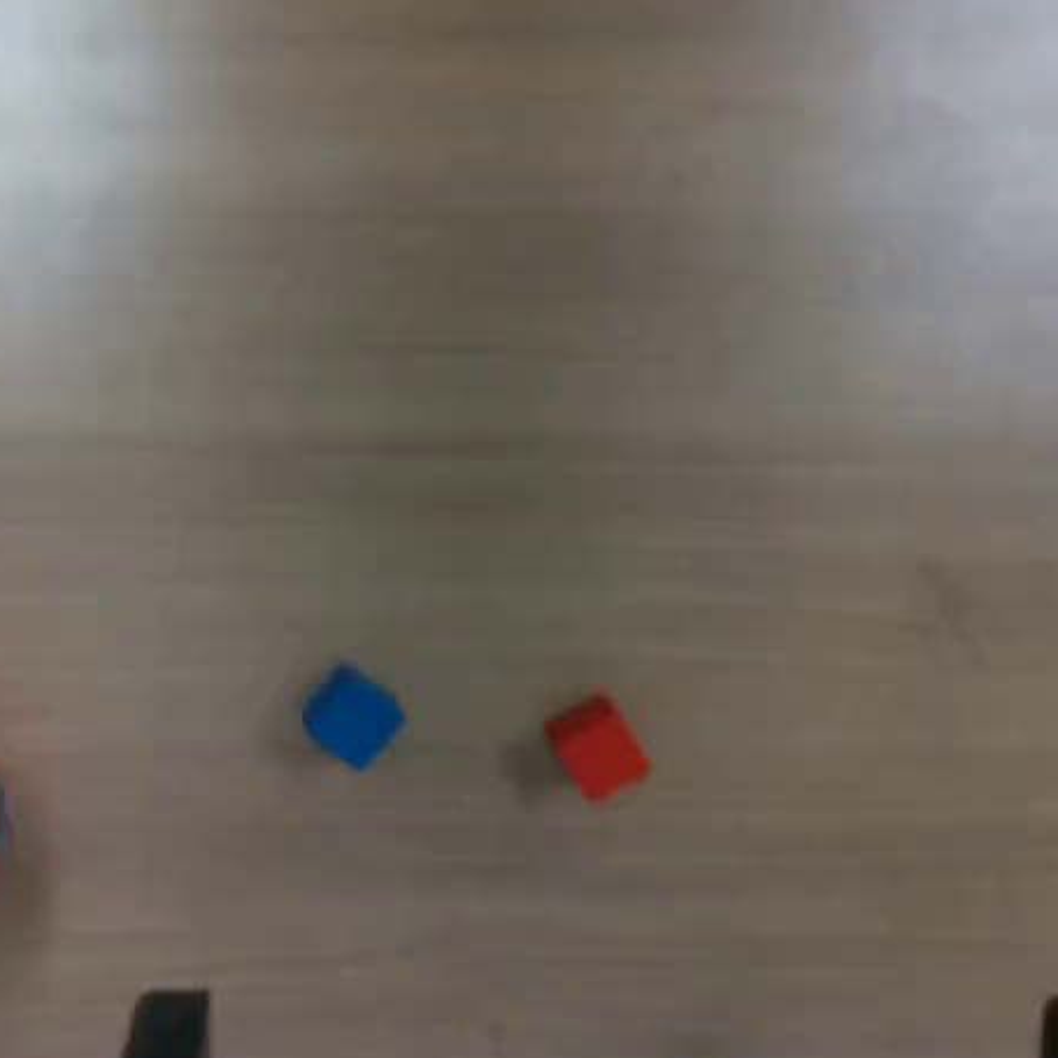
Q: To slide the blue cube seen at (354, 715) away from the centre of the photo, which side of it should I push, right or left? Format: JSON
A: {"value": "right"}
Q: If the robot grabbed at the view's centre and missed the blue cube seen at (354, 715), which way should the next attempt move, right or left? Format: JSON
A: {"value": "left"}
